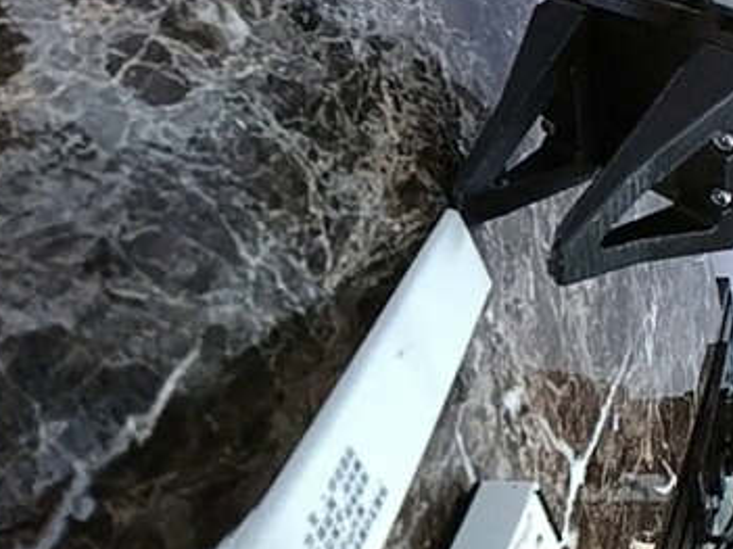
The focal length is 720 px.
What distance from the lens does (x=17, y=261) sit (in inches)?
4.09

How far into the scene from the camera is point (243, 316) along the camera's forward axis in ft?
0.467

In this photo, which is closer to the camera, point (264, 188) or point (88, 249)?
point (88, 249)

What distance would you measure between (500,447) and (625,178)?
9.5cm

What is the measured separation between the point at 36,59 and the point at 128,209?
32 mm

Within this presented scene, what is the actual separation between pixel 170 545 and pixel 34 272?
54 mm

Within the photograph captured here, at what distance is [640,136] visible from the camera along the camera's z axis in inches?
7.08

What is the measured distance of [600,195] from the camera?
180mm

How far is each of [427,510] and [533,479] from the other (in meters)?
0.070

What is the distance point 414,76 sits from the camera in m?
0.212

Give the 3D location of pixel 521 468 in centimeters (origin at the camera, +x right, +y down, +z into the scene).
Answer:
(5.3, 6.5, 23.3)

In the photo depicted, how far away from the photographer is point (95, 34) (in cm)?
12.1

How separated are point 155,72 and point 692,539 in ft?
1.538

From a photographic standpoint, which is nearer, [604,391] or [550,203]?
[550,203]

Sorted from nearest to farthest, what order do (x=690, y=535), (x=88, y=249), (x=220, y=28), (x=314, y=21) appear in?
1. (x=88, y=249)
2. (x=220, y=28)
3. (x=314, y=21)
4. (x=690, y=535)

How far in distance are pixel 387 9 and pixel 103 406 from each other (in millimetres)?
147

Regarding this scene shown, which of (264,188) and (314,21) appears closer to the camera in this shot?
(264,188)

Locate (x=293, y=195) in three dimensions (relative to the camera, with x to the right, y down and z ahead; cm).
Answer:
(-1.6, -1.8, 15.9)

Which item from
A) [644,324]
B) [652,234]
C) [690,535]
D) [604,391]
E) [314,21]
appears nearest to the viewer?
[314,21]

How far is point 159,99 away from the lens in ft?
0.433

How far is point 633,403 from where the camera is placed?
0.350m

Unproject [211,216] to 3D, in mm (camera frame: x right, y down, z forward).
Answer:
(-30, -12, 139)

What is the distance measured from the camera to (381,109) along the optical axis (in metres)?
0.194
